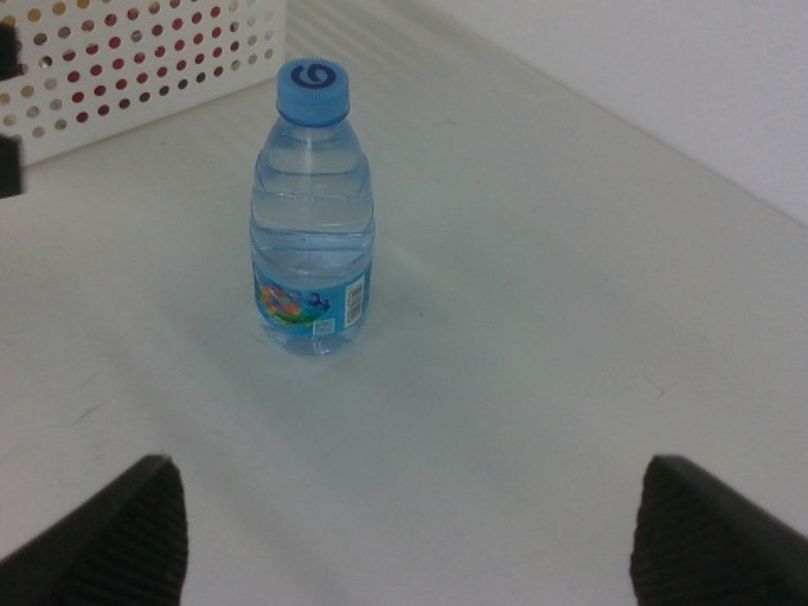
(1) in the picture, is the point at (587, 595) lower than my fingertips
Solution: Yes
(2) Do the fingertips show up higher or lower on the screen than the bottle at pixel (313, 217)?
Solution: Lower
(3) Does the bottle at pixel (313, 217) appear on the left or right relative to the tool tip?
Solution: left
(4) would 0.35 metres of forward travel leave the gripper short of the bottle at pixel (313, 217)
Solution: No
